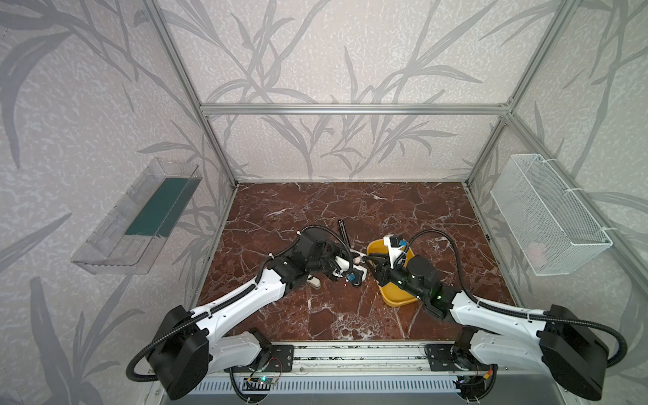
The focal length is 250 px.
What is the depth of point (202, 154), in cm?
101.9
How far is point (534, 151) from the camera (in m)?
0.840
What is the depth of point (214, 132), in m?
1.036
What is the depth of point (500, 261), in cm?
100.2
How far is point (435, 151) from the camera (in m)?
1.163
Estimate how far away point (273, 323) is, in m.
0.825
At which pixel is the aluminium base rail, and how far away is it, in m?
(273, 357), 0.747 m
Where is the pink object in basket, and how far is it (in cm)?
(536, 249), 75.0 cm
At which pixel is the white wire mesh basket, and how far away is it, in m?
(546, 235), 0.799 m
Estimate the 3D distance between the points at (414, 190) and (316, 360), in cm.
83.1
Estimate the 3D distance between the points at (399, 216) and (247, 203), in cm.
70.2
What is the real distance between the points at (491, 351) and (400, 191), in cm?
74.5
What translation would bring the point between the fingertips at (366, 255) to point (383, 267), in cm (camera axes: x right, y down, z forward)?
3.7, 1.0, -10.1
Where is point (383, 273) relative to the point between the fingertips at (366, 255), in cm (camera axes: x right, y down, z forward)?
3.7, 2.6, -10.2
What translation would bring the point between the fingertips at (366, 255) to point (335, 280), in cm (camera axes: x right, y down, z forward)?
-9.8, 4.7, -10.0
